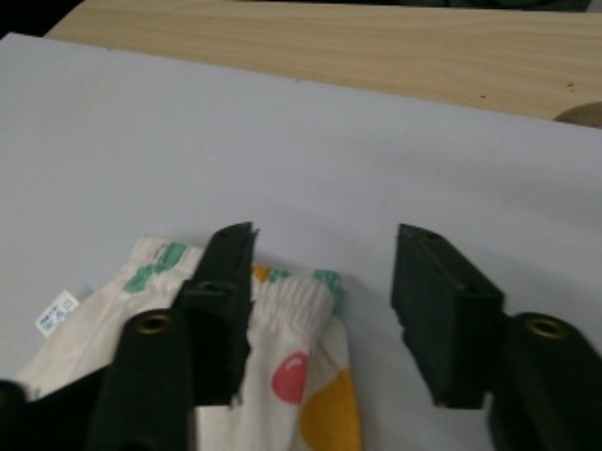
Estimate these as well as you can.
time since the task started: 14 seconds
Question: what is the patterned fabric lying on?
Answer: the patterned fabric is lying on a flat, pale surface.

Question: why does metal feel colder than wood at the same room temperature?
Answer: metal conducts heat away from your skin faster than wood does.

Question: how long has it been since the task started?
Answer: 14 seconds

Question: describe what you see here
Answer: a dark two-fingered gripper is held over a light fabric item with colourful printed shapes, on a pale surface with a strip of light wood behind it.

Question: Distance of the point at <126, 170> relative to the point at pixel <300, 294>?
Answer: 0.162 meters.

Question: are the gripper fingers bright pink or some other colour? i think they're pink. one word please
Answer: black

